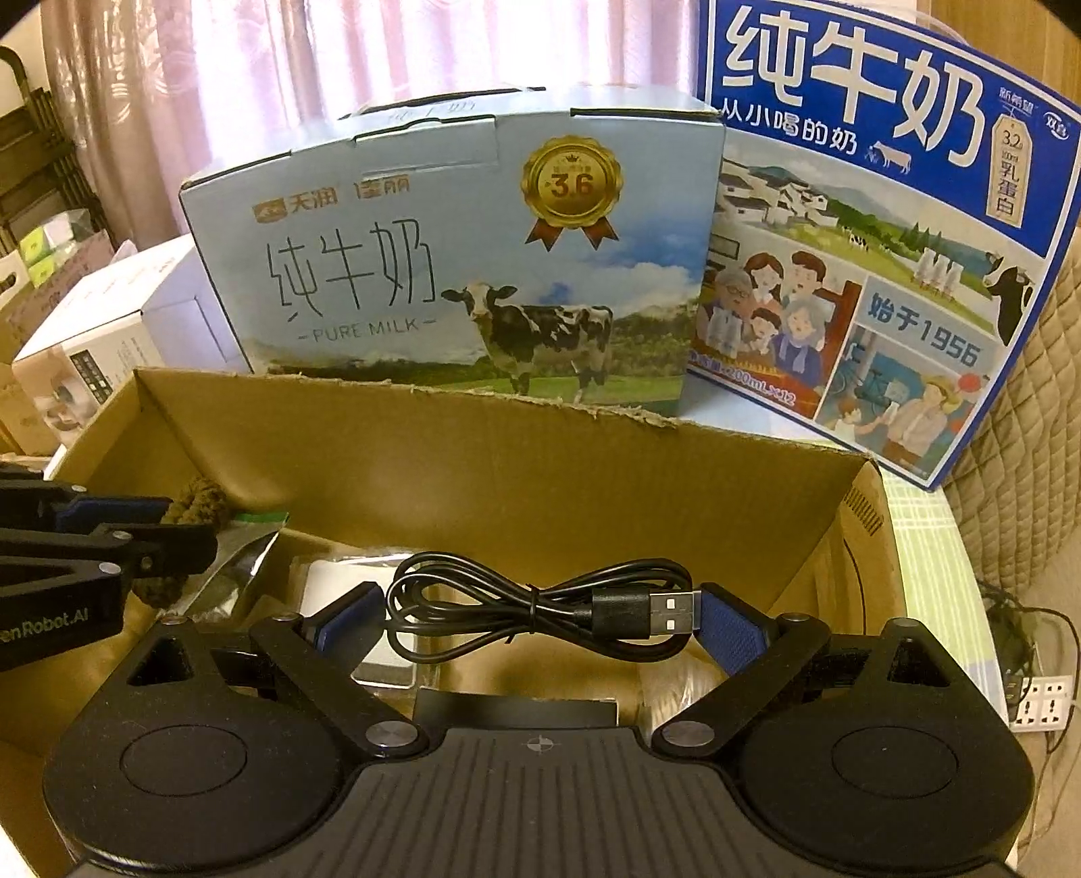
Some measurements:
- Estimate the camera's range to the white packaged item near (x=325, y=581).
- 219 mm
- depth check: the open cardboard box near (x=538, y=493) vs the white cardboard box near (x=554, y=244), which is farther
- The white cardboard box
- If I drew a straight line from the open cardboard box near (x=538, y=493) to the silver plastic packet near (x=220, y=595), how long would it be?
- 166 mm
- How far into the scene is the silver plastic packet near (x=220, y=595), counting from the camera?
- 206 mm
